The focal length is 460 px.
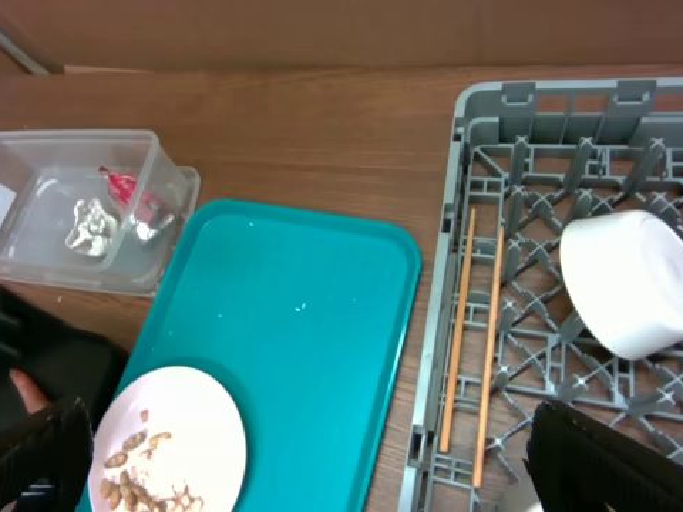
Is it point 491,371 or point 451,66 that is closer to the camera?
point 491,371

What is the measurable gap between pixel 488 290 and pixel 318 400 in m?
0.203

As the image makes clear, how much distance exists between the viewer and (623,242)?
13.74 inches

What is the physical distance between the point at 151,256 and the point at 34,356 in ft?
0.799

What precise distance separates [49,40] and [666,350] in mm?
991

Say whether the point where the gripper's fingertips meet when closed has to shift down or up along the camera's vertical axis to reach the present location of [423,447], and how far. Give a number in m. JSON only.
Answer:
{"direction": "down", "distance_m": 0.111}

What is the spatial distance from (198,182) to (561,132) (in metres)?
0.443

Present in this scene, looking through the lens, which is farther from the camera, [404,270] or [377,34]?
[377,34]

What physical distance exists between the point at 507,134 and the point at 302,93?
0.292 meters

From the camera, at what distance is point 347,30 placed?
59.1cm

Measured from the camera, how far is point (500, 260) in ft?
1.518

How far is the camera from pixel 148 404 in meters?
0.505

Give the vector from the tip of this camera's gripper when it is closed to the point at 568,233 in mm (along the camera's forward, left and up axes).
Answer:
(282, -185, 52)

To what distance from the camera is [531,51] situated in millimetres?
554

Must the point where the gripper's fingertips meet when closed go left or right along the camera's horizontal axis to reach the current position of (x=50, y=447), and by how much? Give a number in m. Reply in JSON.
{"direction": "left", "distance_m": 0.044}

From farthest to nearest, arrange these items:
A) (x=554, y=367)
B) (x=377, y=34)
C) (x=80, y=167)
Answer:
(x=80, y=167)
(x=377, y=34)
(x=554, y=367)

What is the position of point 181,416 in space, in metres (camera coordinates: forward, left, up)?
(0.490, 0.174, -0.174)

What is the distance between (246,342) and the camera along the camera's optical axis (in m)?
0.513

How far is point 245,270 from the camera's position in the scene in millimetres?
550

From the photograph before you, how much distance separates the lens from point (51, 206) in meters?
0.677

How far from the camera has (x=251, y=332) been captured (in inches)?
20.32

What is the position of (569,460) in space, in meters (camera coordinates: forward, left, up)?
(0.084, -0.040, -0.036)

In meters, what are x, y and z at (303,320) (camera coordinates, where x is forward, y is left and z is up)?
(0.507, 0.042, -0.071)

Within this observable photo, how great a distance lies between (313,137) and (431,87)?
16.3cm

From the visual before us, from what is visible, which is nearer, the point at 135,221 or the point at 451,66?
the point at 135,221

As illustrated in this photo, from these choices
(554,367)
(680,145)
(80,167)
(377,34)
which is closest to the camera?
(554,367)

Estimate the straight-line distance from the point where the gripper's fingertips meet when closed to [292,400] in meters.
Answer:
0.400
